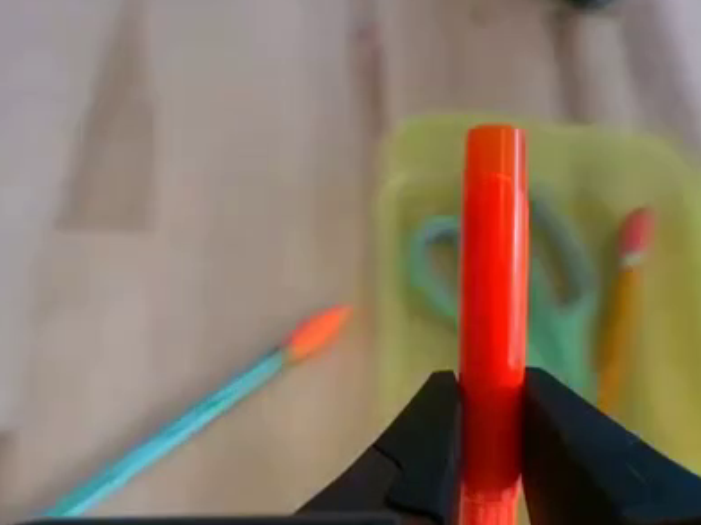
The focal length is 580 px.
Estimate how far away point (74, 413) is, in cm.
18.9
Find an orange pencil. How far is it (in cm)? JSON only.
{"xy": [637, 223], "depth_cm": 27.0}
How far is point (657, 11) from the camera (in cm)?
32.3
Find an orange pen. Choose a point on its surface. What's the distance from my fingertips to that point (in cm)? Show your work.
Where the fingertips would meet: pixel (490, 395), depth: about 10.9 cm
Orange pen: pixel (493, 223), depth: about 9.4 cm
Ahead = object depth - fingertip depth = 9.4 - 10.9 = -1.5 cm
Right of the fingertips: about -0.1 cm
Down from the fingertips: about -3.0 cm
Total distance = sqrt(ahead^2 + right^2 + down^2) = sqrt((-1.5)^2 + (-0.1)^2 + (-3.0)^2) = 3.4 cm
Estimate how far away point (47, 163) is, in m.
0.209
